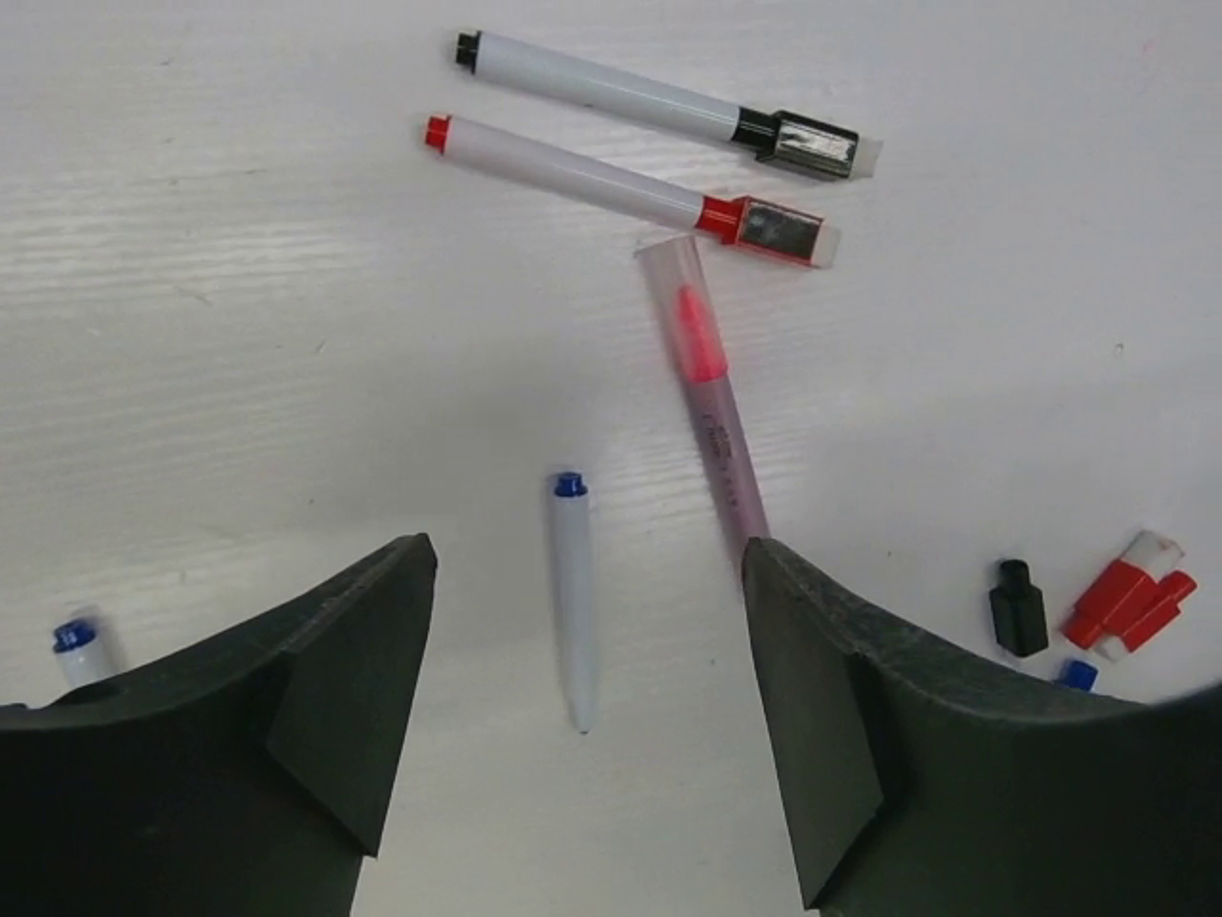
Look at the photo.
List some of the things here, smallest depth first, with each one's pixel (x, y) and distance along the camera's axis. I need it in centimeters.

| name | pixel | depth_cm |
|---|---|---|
| black marker cap | [810, 148] | 19.3 |
| blue marker cap | [77, 633] | 19.3 |
| blue marker | [79, 648] | 19.5 |
| red whiteboard marker | [753, 224] | 19.6 |
| red marker cap | [760, 226] | 19.7 |
| pink highlighter pen | [673, 270] | 20.4 |
| blue marker cap | [569, 484] | 21.0 |
| blue marker | [569, 511] | 21.2 |
| black marker cap | [1016, 604] | 25.0 |
| red marker cap | [1177, 587] | 26.4 |

